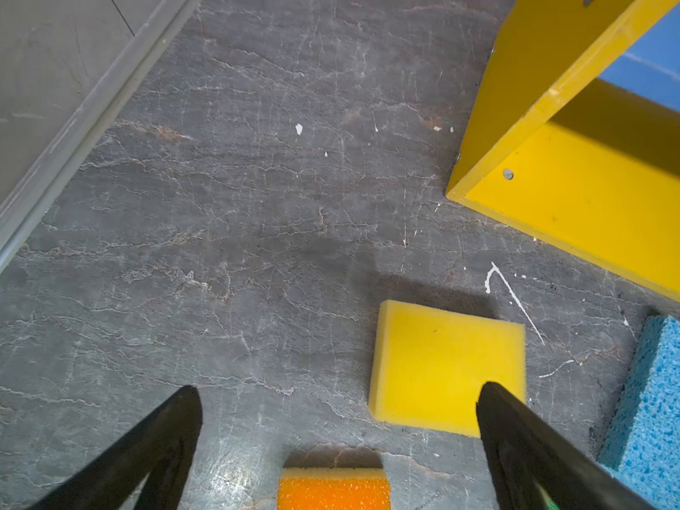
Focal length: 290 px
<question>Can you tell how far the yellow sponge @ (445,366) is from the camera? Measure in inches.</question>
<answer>Around 7.5 inches.</answer>
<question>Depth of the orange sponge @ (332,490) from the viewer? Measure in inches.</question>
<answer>Around 7.1 inches.</answer>
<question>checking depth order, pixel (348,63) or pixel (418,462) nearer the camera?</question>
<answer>Pixel (418,462).</answer>
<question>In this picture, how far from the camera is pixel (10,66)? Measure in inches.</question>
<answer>Around 9.2 inches.</answer>
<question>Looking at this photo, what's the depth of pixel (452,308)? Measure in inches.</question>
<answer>Around 9.1 inches.</answer>
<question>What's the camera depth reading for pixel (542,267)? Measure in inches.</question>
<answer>Around 9.6 inches.</answer>
